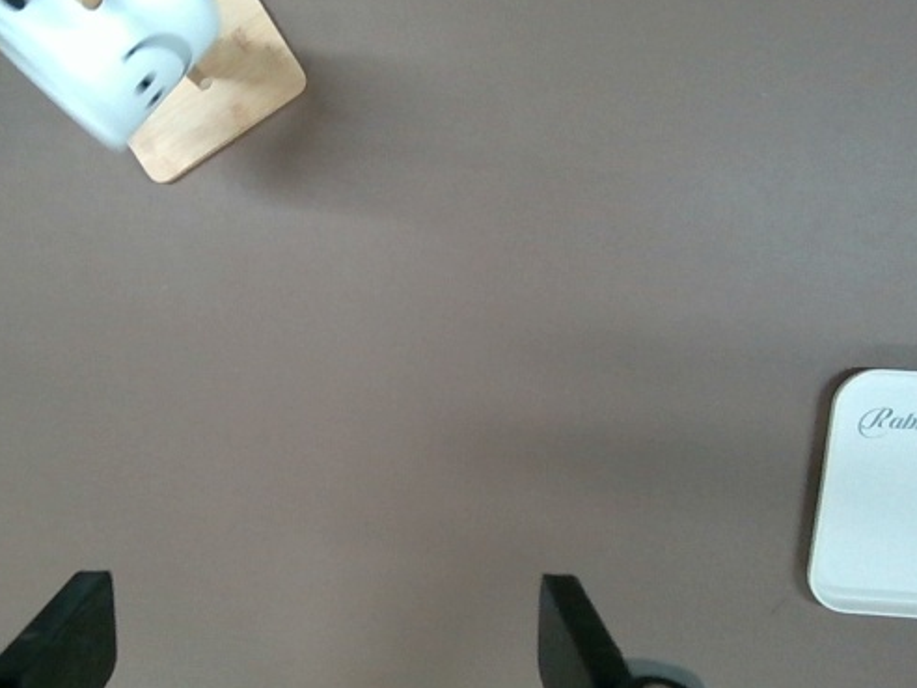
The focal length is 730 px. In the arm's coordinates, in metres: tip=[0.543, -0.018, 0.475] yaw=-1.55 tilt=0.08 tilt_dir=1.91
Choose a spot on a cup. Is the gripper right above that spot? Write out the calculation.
Cup: pixel (109, 62)
Spot straight below the gripper: (401, 349)
Gap right in the picture ≈ -0.123 m
Gap up in the picture ≈ 0.173 m
Picture right, in the arm's axes = (cos(yaw), sin(yaw)) = (cos(-1.55), sin(-1.55)) = (0.021, -1.000)
Picture up, in the arm's axes = (-sin(yaw), cos(yaw)) = (1.000, 0.021)
Move = gap right * picture right + gap up * picture up = -0.123 * (0.021, -1.000) + 0.173 * (1.000, 0.021) = (0.170, 0.127) m
New position = tip + move = (0.543, -0.018) + (0.170, 0.127) = (0.713, 0.109) m
Length of the move = sqrt(0.170^2 + 0.127^2) = 0.212 m
Lined up (within 0.02 m)? 0.212 >= 0.02, so no
